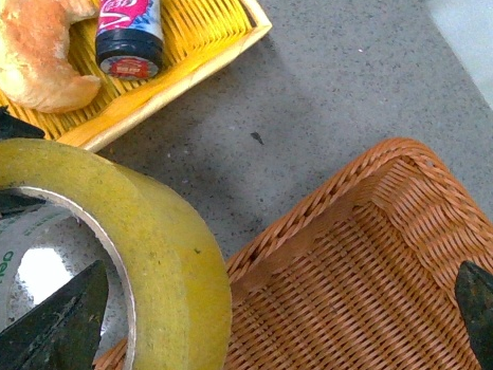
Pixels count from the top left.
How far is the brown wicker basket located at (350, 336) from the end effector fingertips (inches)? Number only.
9.9
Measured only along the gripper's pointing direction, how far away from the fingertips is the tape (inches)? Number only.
0.4
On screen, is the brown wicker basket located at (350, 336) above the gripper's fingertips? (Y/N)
N
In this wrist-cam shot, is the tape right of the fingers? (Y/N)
N
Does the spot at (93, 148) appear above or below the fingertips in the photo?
above
